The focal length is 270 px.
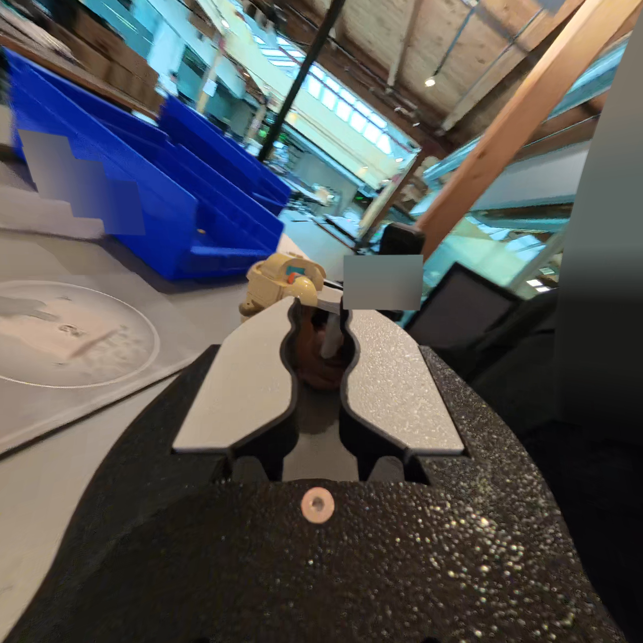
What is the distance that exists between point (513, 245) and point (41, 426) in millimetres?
5397

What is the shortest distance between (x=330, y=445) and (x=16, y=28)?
8.376 feet

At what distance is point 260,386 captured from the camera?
77mm

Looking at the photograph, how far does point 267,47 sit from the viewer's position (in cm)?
498.0

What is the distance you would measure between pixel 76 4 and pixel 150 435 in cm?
309.7

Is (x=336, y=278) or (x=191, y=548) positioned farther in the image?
(x=336, y=278)

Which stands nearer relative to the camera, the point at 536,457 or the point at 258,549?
the point at 258,549

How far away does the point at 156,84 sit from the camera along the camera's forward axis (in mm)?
2181

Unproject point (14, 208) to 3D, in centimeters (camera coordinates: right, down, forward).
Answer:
(-26.0, -9.6, 22.9)

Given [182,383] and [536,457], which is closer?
[182,383]

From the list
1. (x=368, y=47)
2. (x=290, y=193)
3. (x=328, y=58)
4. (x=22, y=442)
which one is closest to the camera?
(x=22, y=442)

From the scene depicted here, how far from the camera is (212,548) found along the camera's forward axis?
0.143 feet

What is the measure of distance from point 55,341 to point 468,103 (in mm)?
5337

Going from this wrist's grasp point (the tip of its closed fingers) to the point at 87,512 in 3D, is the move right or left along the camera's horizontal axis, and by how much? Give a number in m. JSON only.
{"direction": "left", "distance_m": 0.043}

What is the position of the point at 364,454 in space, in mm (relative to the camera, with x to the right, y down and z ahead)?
(12, 36, 73)

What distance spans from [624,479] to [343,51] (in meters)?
6.578

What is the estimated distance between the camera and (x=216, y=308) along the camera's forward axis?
1.070ft

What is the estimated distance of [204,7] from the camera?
4789mm

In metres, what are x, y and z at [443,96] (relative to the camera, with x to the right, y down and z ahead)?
(2.055, -3.775, 4.529)

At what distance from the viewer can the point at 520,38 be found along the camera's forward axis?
8.633ft

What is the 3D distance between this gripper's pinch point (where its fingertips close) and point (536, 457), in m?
0.233

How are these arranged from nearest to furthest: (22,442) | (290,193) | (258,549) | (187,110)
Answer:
(258,549)
(22,442)
(187,110)
(290,193)

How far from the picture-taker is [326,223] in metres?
4.552

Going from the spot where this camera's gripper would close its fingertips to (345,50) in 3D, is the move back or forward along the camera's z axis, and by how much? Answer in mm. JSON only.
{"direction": "forward", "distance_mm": 4529}

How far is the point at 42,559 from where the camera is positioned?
0.362 ft

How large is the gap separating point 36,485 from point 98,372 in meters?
0.071

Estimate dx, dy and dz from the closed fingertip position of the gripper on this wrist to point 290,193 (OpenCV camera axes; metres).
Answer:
(-0.092, -0.369, 0.655)
